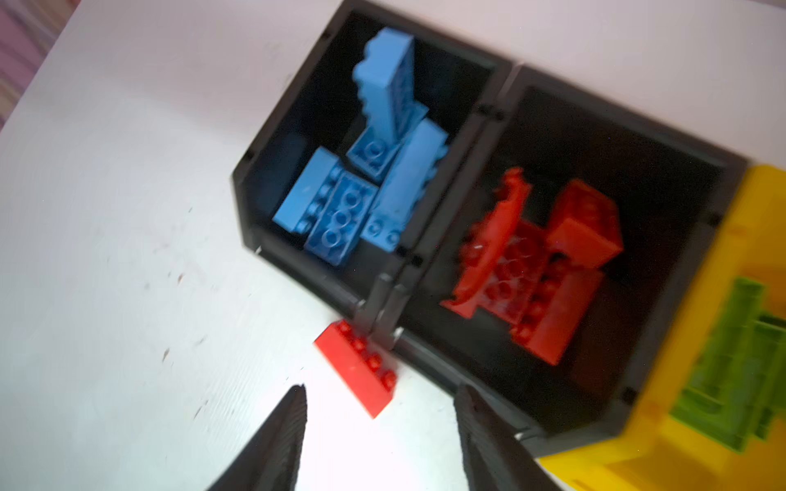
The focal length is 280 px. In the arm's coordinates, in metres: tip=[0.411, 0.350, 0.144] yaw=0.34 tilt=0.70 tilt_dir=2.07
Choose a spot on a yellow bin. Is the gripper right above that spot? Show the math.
Yellow bin: at (669, 445)
Spot straight below the gripper: (401, 360)
Offset right in the picture ≈ 0.177 m
Offset up in the picture ≈ -0.051 m
Picture right, in the arm's axes = (cos(yaw), sin(yaw)) = (cos(0.34), sin(0.34)) = (0.943, 0.333)
Picture up, in the arm's axes = (-sin(yaw), cos(yaw)) = (-0.333, 0.943)
Move = offset right * picture right + offset up * picture up = 0.177 * (0.943, 0.333) + (-0.051) * (-0.333, 0.943) = (0.184, 0.011) m
Goal = tip + move = (0.411, 0.350) + (0.184, 0.011) = (0.595, 0.361) m
Distance to move = sqrt(0.184^2 + 0.011^2) = 0.184 m
Lined up (within 0.02 m)? 0.184 >= 0.02, so no
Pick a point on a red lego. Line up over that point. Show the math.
Red lego: at (356, 363)
Spot straight below the gripper: (401, 360)
Offset right in the picture ≈ -0.034 m
Offset up in the picture ≈ -0.005 m
Picture right, in the arm's axes = (cos(yaw), sin(yaw)) = (cos(0.34), sin(0.34)) = (0.943, 0.333)
Picture up, in the arm's axes = (-sin(yaw), cos(yaw)) = (-0.333, 0.943)
Move = offset right * picture right + offset up * picture up = -0.034 * (0.943, 0.333) + (-0.005) * (-0.333, 0.943) = (-0.030, -0.016) m
Goal = tip + move = (0.411, 0.350) + (-0.030, -0.016) = (0.381, 0.334) m
Distance to move = sqrt((-0.030)^2 + (-0.016)^2) = 0.034 m
Already lined up (within 0.02 m)? 0.034 >= 0.02, so no
